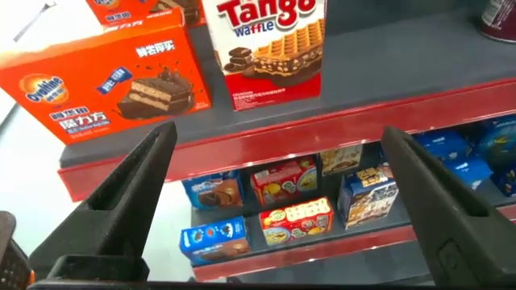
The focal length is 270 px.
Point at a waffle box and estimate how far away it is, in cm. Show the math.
Location: (268, 47)
Opposite edges: (215, 55), (322, 55)
Span in the image = 322 - 215 = 107 px
True span ≈ 10.0 cm
Distance = focal length × true span / span in the image = 270 × 10.0 / 107 = 25.2 cm
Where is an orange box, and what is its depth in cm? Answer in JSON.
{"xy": [109, 74], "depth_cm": 24.7}
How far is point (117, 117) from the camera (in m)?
0.28
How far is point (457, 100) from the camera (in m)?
0.28
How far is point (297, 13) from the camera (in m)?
0.22
